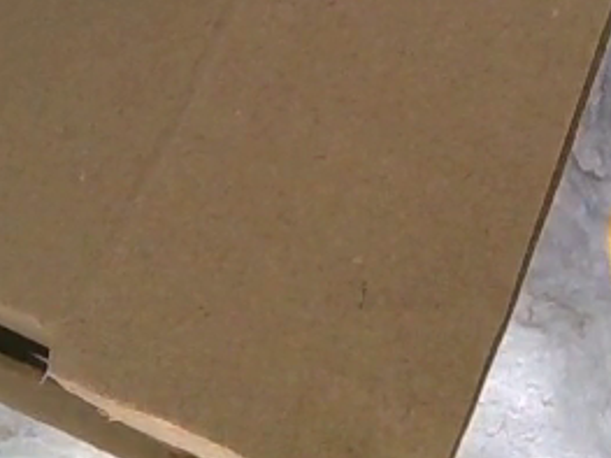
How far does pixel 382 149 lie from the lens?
0.316ft

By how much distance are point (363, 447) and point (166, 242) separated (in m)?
0.034

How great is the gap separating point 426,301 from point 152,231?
0.113 ft

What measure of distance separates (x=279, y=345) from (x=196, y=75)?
38 millimetres

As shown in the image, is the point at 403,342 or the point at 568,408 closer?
the point at 403,342

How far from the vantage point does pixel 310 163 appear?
9.9 centimetres

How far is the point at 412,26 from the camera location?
101mm

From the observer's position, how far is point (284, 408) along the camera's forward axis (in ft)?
0.292

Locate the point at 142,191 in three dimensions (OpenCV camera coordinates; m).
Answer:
(-0.019, -0.004, 0.108)

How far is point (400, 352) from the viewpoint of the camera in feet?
0.285

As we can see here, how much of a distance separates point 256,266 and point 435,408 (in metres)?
0.025

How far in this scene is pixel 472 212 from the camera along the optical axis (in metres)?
0.090

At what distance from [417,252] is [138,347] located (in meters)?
0.032

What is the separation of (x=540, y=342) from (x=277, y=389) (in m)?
0.402

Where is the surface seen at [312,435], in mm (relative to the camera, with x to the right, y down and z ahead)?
(1, 19, 87)

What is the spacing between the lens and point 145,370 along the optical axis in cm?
9.8

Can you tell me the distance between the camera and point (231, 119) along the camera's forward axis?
4.18 inches

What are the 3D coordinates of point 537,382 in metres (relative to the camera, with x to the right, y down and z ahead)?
(0.120, 0.079, 0.472)

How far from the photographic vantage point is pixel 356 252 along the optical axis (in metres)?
0.093
